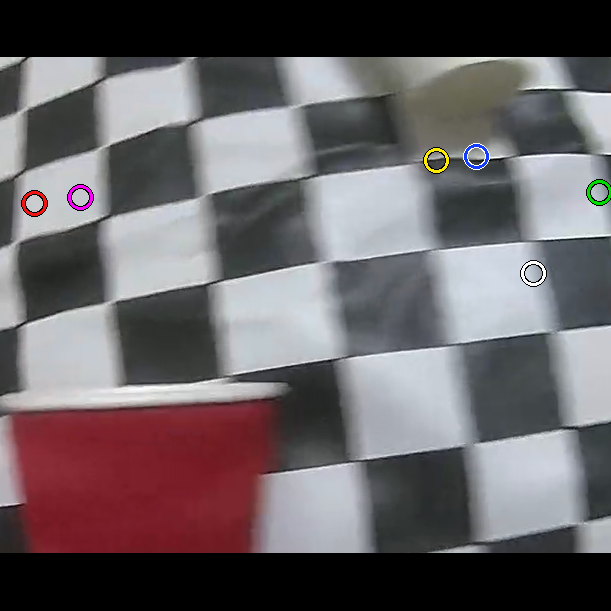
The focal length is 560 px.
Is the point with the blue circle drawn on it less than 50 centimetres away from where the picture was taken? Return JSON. {"estimate": true}
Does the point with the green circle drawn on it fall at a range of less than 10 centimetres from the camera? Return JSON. {"estimate": false}
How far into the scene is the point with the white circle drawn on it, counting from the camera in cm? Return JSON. {"estimate_cm": 22.7}
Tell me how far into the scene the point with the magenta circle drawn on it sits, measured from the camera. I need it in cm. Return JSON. {"estimate_cm": 24.4}
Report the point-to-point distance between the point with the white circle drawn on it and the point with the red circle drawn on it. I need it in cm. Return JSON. {"estimate_cm": 22.8}
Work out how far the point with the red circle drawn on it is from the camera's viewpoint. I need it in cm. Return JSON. {"estimate_cm": 24.5}
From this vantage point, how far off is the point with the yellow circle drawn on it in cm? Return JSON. {"estimate_cm": 24.0}
